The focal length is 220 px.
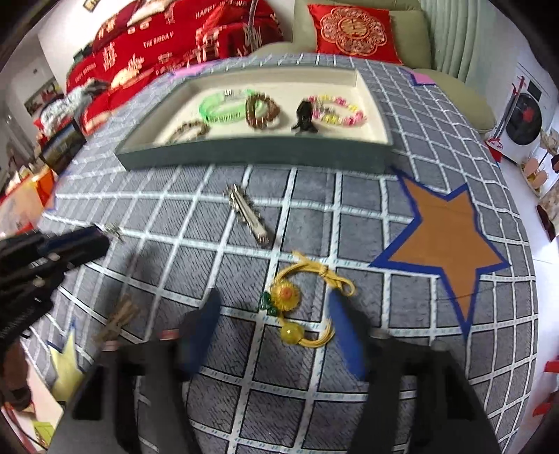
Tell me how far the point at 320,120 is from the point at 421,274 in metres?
0.185

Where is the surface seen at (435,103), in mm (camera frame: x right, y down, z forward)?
(292, -244, 245)

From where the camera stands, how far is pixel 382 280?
12.8cm

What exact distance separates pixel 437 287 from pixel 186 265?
0.606 ft

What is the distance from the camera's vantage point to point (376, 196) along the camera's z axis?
0.519 ft

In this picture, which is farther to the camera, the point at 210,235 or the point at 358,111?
the point at 358,111

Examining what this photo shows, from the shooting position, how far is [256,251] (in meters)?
0.148

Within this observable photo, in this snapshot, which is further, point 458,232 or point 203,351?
point 458,232

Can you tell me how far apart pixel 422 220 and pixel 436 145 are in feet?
0.446

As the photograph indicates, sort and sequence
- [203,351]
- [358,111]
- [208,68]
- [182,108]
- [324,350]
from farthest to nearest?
1. [208,68]
2. [182,108]
3. [358,111]
4. [324,350]
5. [203,351]

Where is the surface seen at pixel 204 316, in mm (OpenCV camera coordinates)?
(-31, 35, 89)

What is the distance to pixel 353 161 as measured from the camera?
0.162 meters

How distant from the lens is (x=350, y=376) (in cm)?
10.3

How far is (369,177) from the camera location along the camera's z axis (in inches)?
6.62

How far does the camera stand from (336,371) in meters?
0.105

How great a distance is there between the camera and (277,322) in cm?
12.4

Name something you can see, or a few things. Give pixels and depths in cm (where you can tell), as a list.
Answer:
- yellow sunflower hair tie (300, 300)
- silver hair clip (247, 213): 15.7 cm

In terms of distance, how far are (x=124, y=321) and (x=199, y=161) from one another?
0.159m
